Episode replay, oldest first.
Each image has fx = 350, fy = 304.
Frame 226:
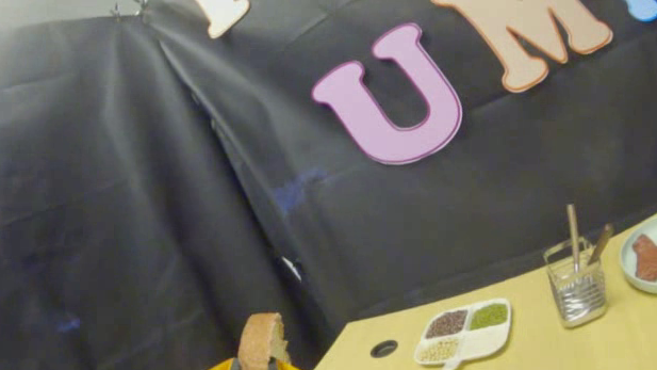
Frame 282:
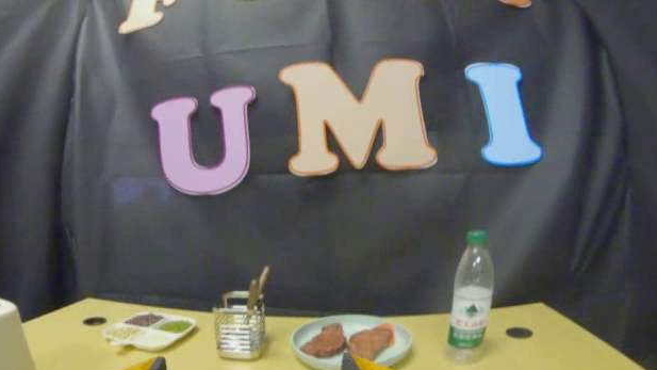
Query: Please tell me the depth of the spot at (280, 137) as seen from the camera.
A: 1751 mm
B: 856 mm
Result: B
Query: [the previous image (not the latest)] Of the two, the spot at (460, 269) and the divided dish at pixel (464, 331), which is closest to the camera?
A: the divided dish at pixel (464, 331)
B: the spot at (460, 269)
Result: A
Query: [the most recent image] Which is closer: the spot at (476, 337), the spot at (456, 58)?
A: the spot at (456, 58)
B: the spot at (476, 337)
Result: B
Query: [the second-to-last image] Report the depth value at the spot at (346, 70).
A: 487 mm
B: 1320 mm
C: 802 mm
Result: C
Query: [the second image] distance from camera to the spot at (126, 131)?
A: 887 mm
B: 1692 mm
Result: A
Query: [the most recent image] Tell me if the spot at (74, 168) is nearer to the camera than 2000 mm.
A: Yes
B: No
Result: A
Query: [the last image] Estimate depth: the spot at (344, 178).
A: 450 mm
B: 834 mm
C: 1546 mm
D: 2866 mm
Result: B
